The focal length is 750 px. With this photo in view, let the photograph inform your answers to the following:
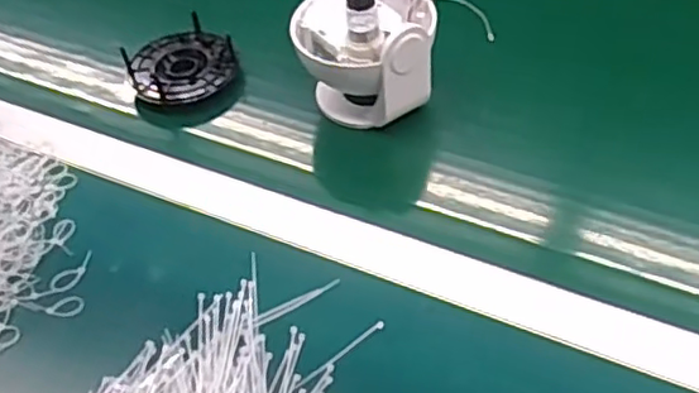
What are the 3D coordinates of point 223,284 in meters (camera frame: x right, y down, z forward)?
(-0.090, 0.064, 0.537)

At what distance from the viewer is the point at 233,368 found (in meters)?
0.487

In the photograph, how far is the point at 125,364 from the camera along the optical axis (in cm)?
50.0

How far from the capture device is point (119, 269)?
55.6 centimetres

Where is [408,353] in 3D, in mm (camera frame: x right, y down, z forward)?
(39, 103, 487)

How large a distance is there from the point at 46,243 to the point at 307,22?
0.273 meters

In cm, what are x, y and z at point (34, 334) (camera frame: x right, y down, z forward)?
(-22.1, 9.7, 52.7)

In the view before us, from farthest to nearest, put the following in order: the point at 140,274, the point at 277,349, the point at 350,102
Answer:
the point at 350,102
the point at 140,274
the point at 277,349

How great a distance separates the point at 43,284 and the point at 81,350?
0.071m

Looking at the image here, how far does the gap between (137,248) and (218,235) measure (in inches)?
2.39

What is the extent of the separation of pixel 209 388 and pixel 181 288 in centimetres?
8.8

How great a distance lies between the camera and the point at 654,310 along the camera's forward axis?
0.489 meters

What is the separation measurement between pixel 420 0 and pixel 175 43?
23.7cm

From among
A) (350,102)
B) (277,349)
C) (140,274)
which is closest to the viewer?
(277,349)

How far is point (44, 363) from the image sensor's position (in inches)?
19.94

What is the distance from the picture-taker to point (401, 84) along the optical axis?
1.963 ft

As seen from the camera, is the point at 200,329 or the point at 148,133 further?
the point at 148,133

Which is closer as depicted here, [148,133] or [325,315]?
[325,315]

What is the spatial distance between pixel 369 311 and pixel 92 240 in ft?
0.738

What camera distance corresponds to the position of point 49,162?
643mm

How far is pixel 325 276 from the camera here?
538 millimetres

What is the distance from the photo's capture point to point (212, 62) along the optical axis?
69.6 centimetres

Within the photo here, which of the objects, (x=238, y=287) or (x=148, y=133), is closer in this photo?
(x=238, y=287)
